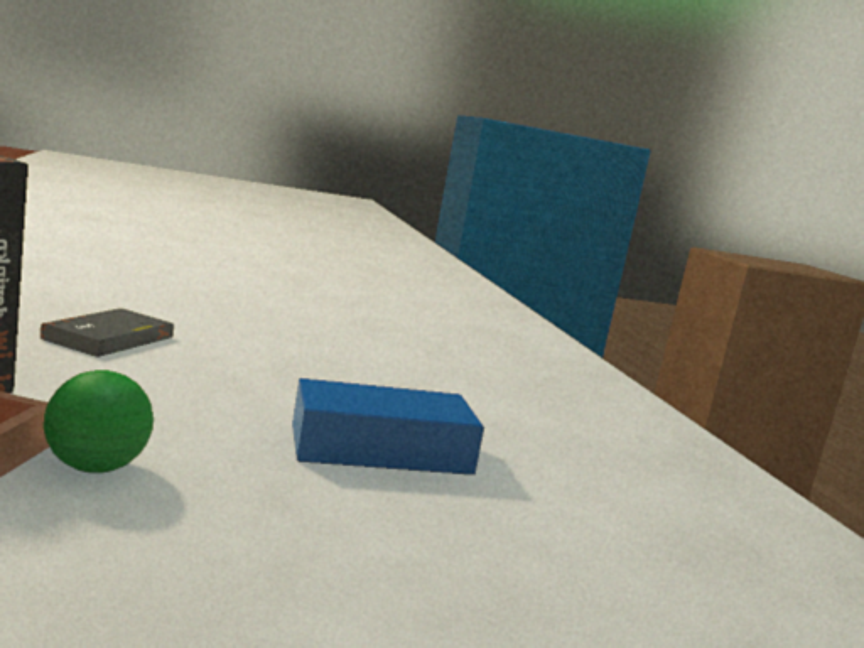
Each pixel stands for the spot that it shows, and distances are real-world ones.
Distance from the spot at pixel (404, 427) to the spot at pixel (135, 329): 19.7 cm
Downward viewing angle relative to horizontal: 13 deg
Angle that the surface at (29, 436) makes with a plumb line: 0 deg
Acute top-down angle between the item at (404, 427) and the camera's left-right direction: 12 deg
